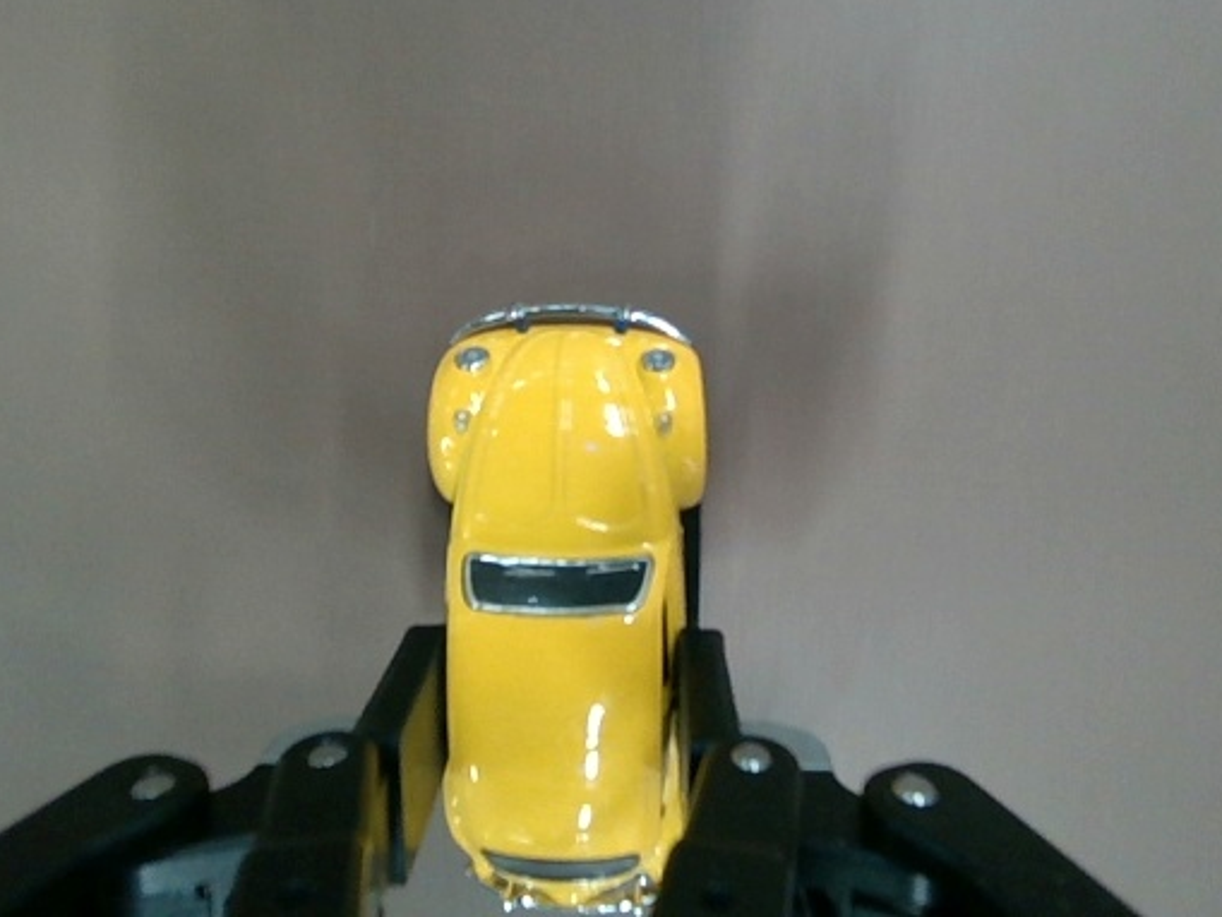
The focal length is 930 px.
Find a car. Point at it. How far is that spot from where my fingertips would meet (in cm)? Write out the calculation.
Where the fingertips would meet: pixel (569, 682), depth ~ 16.4 cm
Car: pixel (567, 608), depth ~ 14.1 cm
Forward = object depth - fingertip depth = 14.1 - 16.4 = -2.3 cm
Right of the fingertips ~ 0.1 cm
Down from the fingertips ~ -2.0 cm
Straight-line distance = sqrt(forward**2 + right**2 + down**2) = sqrt((-2.3)**2 + 0.1**2 + (-2.0)**2) = 3.0 cm
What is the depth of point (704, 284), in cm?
16.7
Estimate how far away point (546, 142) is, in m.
0.165
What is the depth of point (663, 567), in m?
0.145
